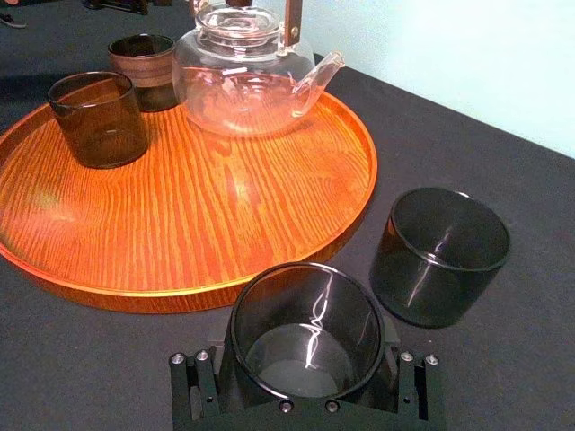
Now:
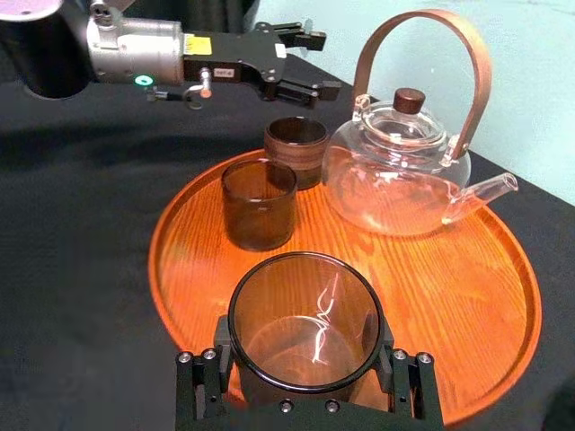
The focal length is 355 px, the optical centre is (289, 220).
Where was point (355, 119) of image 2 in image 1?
[198, 26]
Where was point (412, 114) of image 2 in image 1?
[247, 8]
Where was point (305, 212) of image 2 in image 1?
[163, 129]
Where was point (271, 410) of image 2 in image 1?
on the gripper
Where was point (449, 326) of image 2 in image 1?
[297, 202]
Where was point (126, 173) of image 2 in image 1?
out of view
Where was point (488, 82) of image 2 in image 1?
out of view
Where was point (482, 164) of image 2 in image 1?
[347, 73]
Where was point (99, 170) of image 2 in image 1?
out of view
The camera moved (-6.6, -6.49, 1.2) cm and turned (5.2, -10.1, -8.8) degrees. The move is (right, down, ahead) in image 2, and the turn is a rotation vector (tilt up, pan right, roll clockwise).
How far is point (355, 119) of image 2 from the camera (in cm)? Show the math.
In image 1: (198, 26)
Lens distortion: small
Corrected for the turn = (198, 26) rotated by (-5.2, 10.1, 8.8) degrees = (291, 63)
Shift in x = 291 − 355 = -64 px
Pixels from centre = 291 − 289 = 2 px
Depth = (focal length × move right − pixels from centre × move ahead) ÷ shift = (355 × (-6.6) − 2 × 1.2) ÷ (-64) = (-2343 − 2.4) ÷ (-64) = -2345.4 ÷ (-64) = 36.6 cm
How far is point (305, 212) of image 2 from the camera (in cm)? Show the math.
In image 1: (163, 129)
Lens distortion: small
Corrected for the turn = (163, 129) rotated by (-5.2, 10.1, 8.8) degrees = (243, 153)
Shift in x = 243 − 305 = -62 px
Pixels from centre = 243 − 289 = -46 px
Depth = (focal length × move right − pixels from centre × move ahead) ÷ shift = (355 × (-6.6) − (-46) × 1.2) ÷ (-62) = (-2343 − (-55.2)) ÷ (-62) = -2287.8 ÷ (-62) = 36.9 cm
